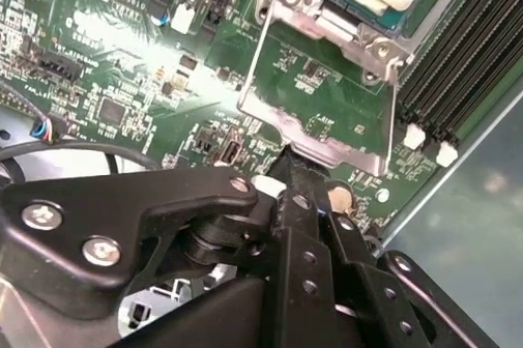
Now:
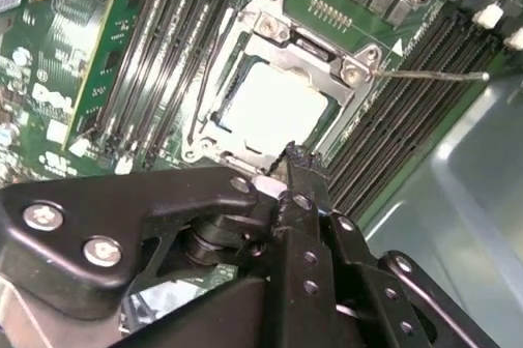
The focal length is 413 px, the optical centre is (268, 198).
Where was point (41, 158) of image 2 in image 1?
[69, 22]
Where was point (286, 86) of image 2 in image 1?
out of view
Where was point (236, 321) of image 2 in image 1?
on the gripper
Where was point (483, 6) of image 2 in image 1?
out of view
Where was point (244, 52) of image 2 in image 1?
out of view
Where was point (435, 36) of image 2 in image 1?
out of view
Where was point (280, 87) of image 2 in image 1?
out of view
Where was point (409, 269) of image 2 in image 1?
on the gripper
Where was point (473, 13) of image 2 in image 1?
out of view
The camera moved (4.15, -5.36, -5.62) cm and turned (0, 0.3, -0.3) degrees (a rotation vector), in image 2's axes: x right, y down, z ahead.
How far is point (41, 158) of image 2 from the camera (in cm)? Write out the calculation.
Match in image 1: (69, 22)
Lens distortion: small
Corrected for the turn = (69, 22) rotated by (0, -0.3, 0.3) degrees = (67, 21)
Parallax in y = 21 - 158 = -137 px
Pixels from centre = 21 - 198 = -177 px
Depth = (focal length * move down - pixels from centre * move ahead) / parallax = (413 * (-5.36) - (-177) * (-5.62)) / (-137) = (-2213.68 - 994.74) / (-137) = -3208.42 / (-137) = 23.4 cm
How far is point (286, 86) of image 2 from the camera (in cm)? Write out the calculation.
Match in image 1: out of view, so can't triangulate
Depth by eye: about 20.2 cm
